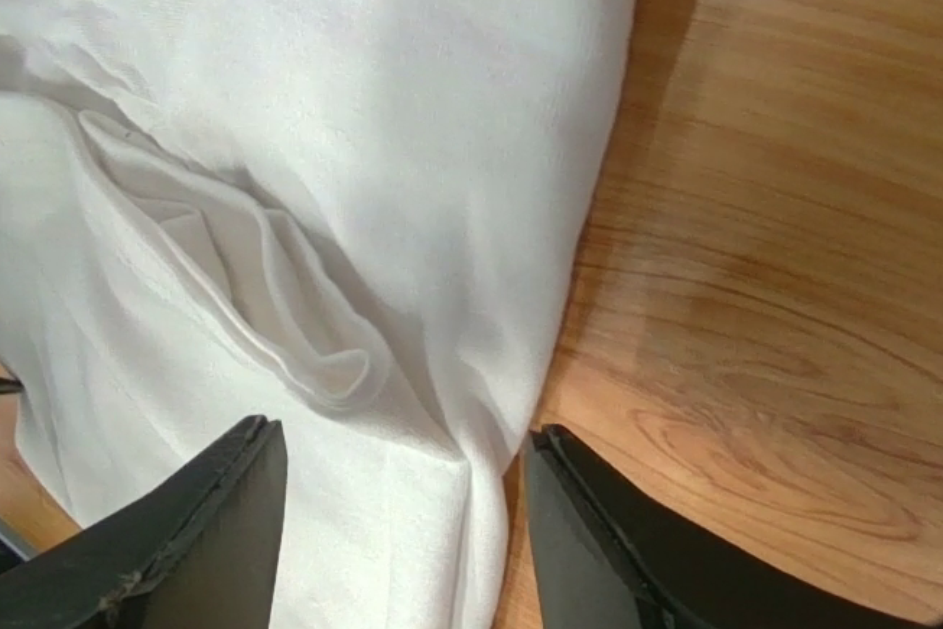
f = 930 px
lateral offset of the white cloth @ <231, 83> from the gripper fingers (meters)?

Left 0.031 m

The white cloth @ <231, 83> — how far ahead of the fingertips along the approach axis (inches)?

2.4 in

